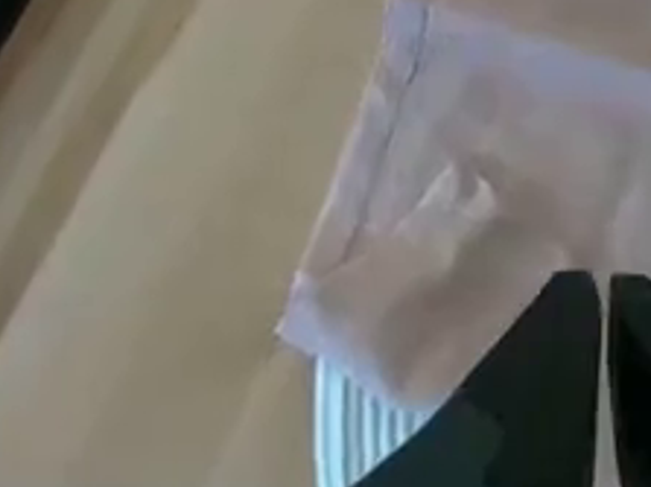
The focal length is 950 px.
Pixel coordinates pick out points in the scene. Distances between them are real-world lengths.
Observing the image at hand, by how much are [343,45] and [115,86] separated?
0.086 m

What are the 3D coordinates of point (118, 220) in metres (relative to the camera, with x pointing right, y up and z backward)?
(-0.072, 0.009, -0.361)

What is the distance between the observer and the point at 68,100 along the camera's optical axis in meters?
0.373

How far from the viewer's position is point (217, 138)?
1.176 ft

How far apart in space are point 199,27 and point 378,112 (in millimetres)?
76

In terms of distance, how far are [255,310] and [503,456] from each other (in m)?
0.283

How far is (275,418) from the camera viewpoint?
339 mm

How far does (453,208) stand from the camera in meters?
0.337

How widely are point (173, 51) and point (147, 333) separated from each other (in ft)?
0.343

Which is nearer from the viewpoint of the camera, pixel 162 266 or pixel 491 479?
pixel 491 479

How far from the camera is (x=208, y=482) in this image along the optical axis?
0.340 metres

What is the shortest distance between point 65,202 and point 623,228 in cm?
20.0

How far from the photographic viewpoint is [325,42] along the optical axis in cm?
35.7

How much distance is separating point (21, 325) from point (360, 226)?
12.2 cm

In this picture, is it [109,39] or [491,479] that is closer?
[491,479]

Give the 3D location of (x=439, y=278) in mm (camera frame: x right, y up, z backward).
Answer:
(40, -12, -335)

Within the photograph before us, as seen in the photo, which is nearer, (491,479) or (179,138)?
(491,479)

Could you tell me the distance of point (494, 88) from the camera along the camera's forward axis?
34.1 cm

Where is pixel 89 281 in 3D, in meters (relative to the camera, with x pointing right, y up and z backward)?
(-0.081, -0.012, -0.359)

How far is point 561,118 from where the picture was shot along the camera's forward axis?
33.5cm

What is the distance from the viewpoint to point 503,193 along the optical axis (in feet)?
1.098
